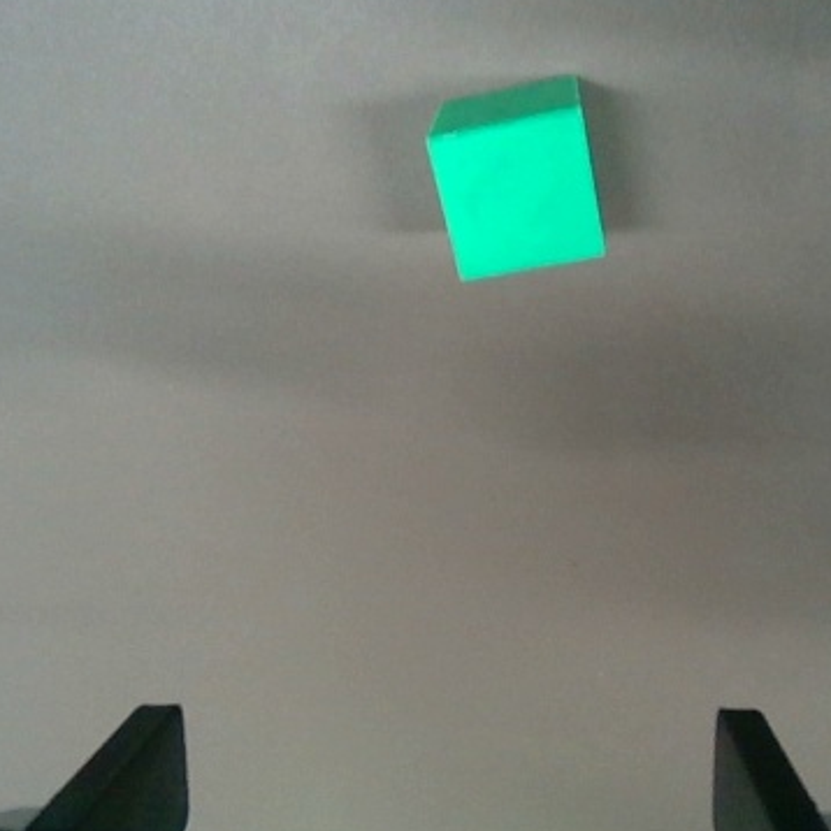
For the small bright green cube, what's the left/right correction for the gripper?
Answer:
1.1 centimeters right.
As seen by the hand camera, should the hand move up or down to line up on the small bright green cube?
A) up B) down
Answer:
A
